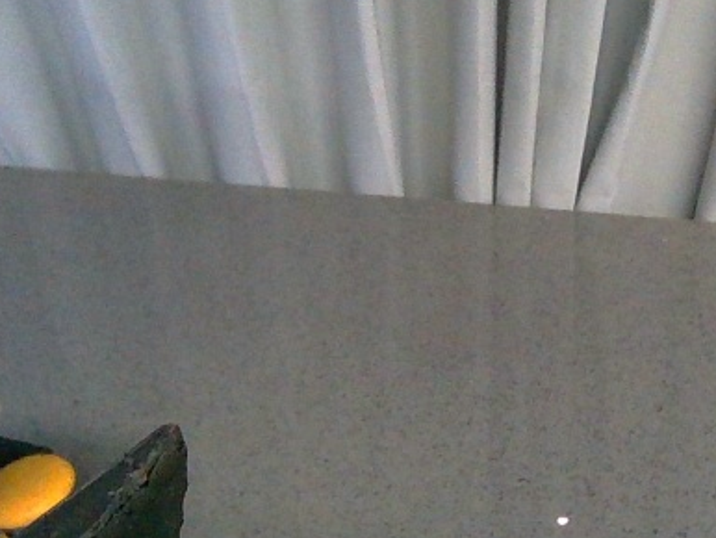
1. Could you estimate how far point (433,262) is from the camera?
(A) 0.600 m (B) 0.360 m (C) 1.002 m
A
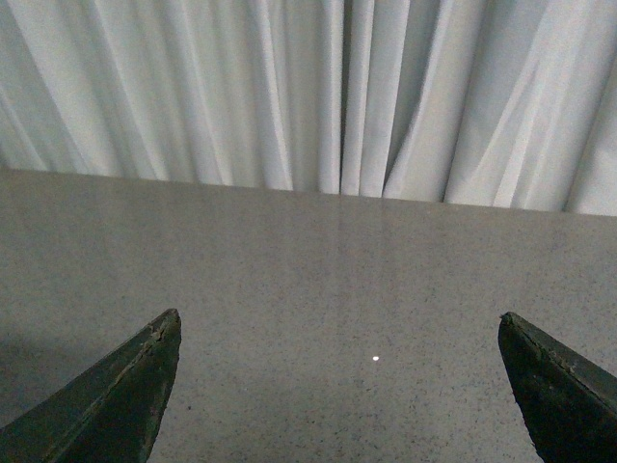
2. Could you estimate how far point (524,179) is from the camera?
(A) 1.019 m (B) 0.594 m (C) 2.996 m (D) 1.747 m
B
